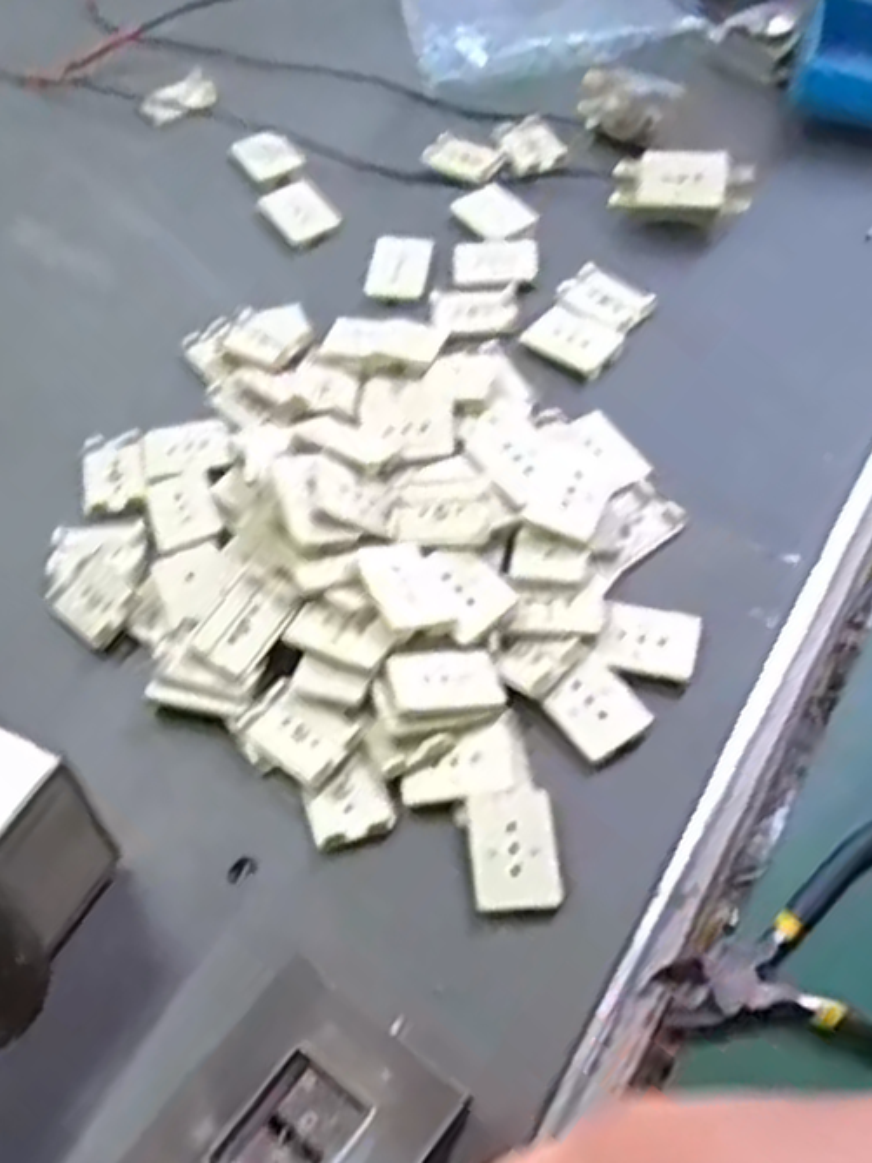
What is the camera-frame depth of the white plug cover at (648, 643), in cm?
43.2
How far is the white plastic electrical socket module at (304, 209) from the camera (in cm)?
59.2
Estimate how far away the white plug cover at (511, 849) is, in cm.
38.9
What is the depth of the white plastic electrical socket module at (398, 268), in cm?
55.9
